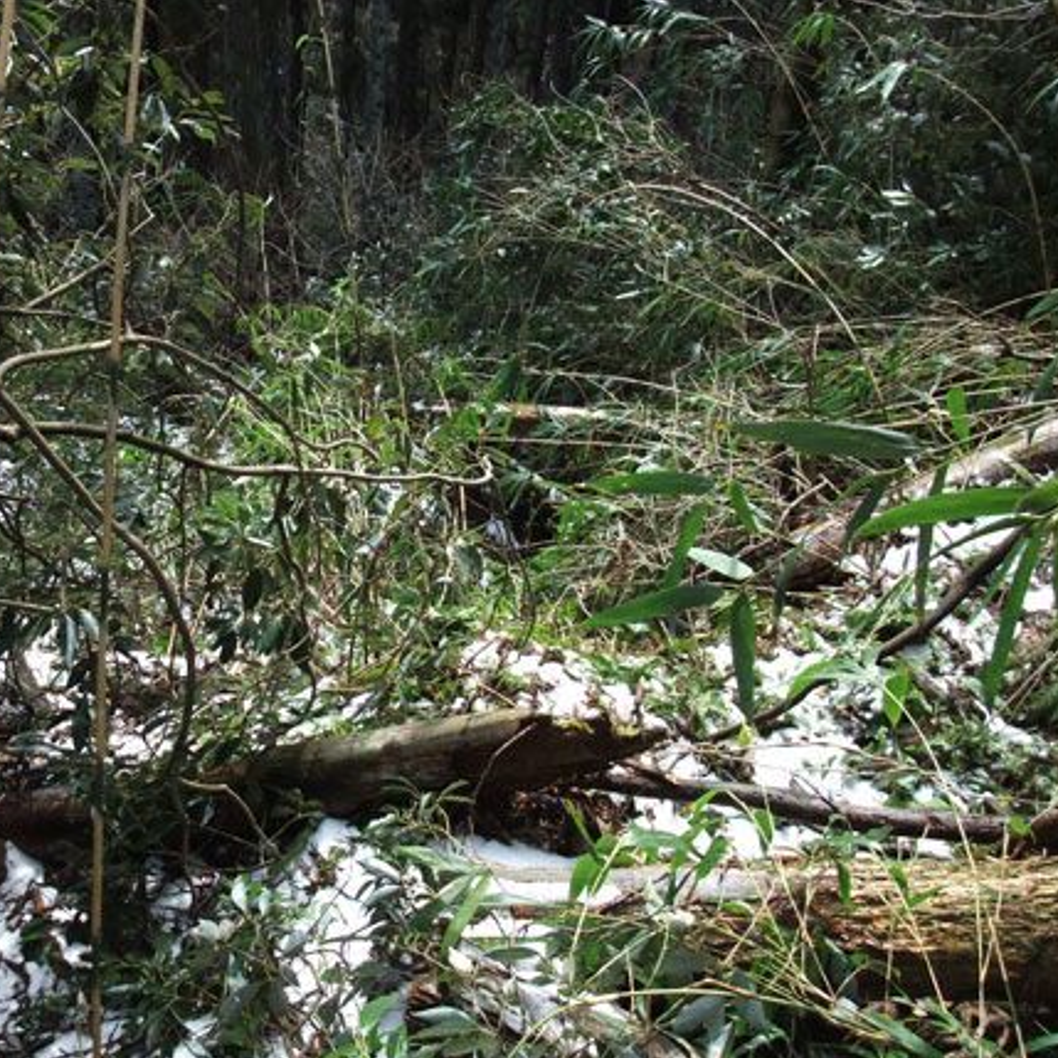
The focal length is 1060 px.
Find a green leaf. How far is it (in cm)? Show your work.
Pixel: (834, 437)
Edges: (736, 427), (921, 447)
Size in pixels = √((921 - 736)² + (447 - 427)²) = 186 px
Real size ≈ 19.2 cm
Depth = focal length × real size / size in pixels = 1060 × 19.2 / 186 = 109.4 cm
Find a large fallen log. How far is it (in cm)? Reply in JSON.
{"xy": [393, 765], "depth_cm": 209.1}
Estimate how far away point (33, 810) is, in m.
2.10
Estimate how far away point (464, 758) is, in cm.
204.8
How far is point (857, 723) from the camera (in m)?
2.41
